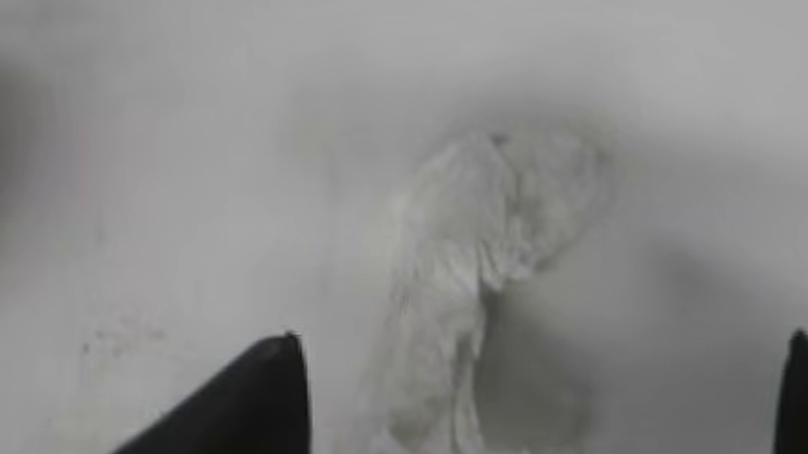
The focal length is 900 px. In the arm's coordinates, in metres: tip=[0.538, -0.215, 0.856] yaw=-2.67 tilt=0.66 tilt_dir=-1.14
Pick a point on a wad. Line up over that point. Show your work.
Wad: at (472, 348)
Going straight down, the gripper lands at: (516, 418)
Offset right in the image ≈ -0.011 m
Offset up in the image ≈ 0.017 m
Image right, in the arm's axes = (cos(yaw), sin(yaw)) = (cos(-2.67), sin(-2.67)) = (-0.891, -0.454)
Image up, in the arm's axes = (-sin(yaw), cos(yaw)) = (0.454, -0.891)
Move = offset right · image right + offset up · image up = -0.011 · (-0.891, -0.454) + 0.017 · (0.454, -0.891) = (0.018, -0.010) m
New position = tip + move = (0.538, -0.215) + (0.018, -0.010) = (0.556, -0.225) m
Distance to move = √(0.018² + (-0.010)²) = 0.021 m
Lined up before the move (within 0.02 m)? 0.021 ≥ 0.02, so no
